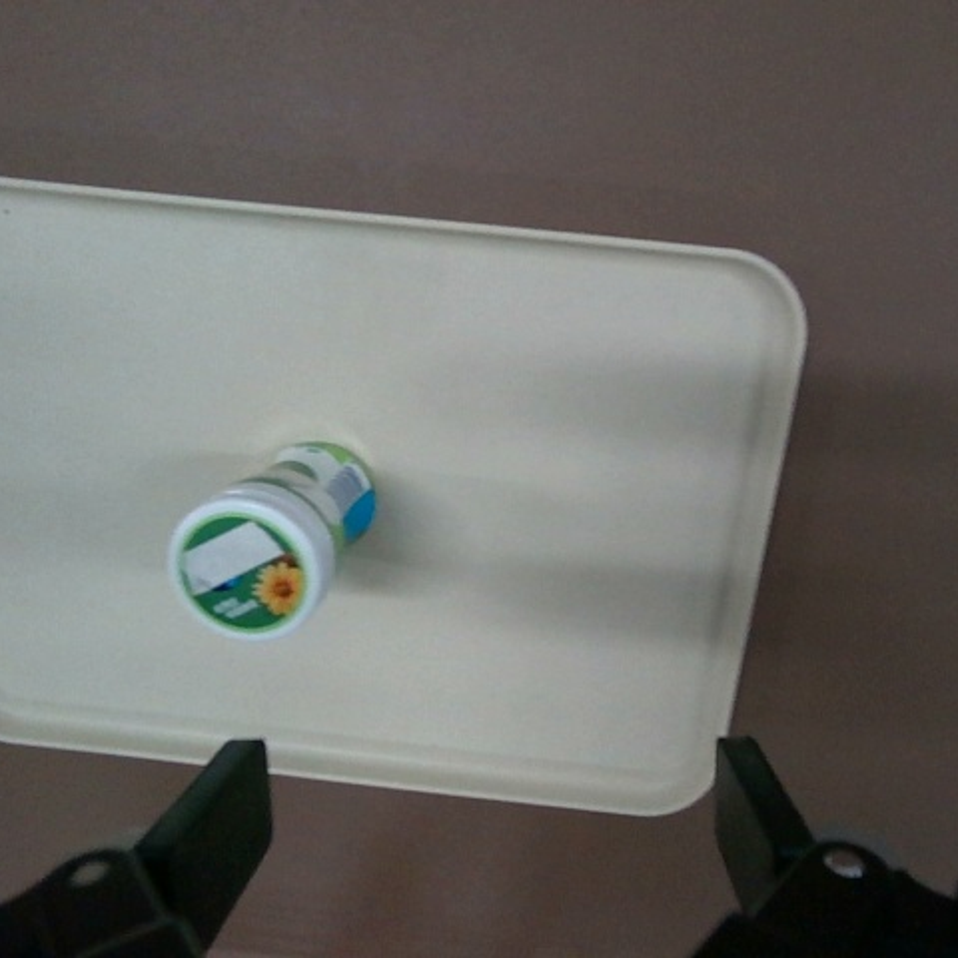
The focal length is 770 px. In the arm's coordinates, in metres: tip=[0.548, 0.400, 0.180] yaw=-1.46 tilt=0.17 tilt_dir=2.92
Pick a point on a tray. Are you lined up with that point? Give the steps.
Tray: pixel (555, 501)
Going straight down, the gripper lands at: (547, 475)
Gap right in the picture ≈ 0.004 m
Gap up in the picture ≈ -0.012 m
Picture right, in the arm's axes = (cos(yaw), sin(yaw)) = (cos(-1.46), sin(-1.46)) = (0.111, -0.994)
Picture up, in the arm's axes = (-sin(yaw), cos(yaw)) = (0.994, 0.111)
Move = gap right · picture right + gap up · picture up = 0.004 · (0.111, -0.994) + (-0.012) · (0.994, 0.111) = (-0.011, -0.005) m
Goal = tip + move = (0.548, 0.400) + (-0.011, -0.005) = (0.537, 0.395) m
Length of the move = √((-0.011)² + (-0.005)²) = 0.012 m
Lined up (within 0.02 m)? 0.012 < 0.02, so yes
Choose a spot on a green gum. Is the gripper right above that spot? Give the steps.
Green gum: pixel (268, 545)
Going straight down, the gripper lands at: (547, 475)
Gap right in the picture ≈ -0.086 m
Gap up in the picture ≈ 0.006 m (measured parallel to the ground, though from here the point appears below the landing spot)
Picture right, in the arm's axes = (cos(yaw), sin(yaw)) = (cos(-1.46), sin(-1.46)) = (0.111, -0.994)
Picture up, in the arm's axes = (-sin(yaw), cos(yaw)) = (0.994, 0.111)
Move = gap right · picture right + gap up · picture up = -0.086 · (0.111, -0.994) + 0.006 · (0.994, 0.111) = (-0.004, 0.086) m
Goal = tip + move = (0.548, 0.400) + (-0.004, 0.086) = (0.544, 0.486) m
Length of the move = √((-0.004)² + 0.086²) = 0.086 m
Lined up (within 0.02 m)? 0.086 ≥ 0.02, so no
